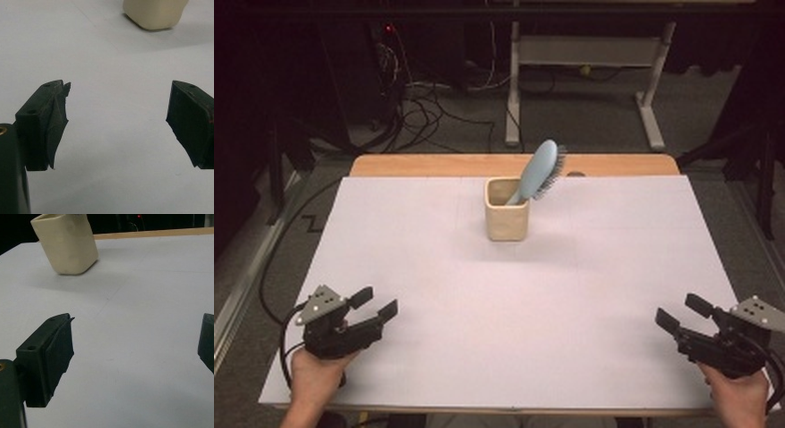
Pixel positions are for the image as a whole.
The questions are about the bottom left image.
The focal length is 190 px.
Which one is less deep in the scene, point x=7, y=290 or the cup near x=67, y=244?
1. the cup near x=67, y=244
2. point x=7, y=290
1.

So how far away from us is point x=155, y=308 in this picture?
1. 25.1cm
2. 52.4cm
1.

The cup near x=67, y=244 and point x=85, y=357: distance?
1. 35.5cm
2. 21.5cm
2.

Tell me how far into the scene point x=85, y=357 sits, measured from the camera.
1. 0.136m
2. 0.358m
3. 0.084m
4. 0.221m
4.

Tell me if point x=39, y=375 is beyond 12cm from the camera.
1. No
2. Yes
1.

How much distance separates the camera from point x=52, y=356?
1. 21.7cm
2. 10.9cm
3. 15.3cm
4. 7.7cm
4.

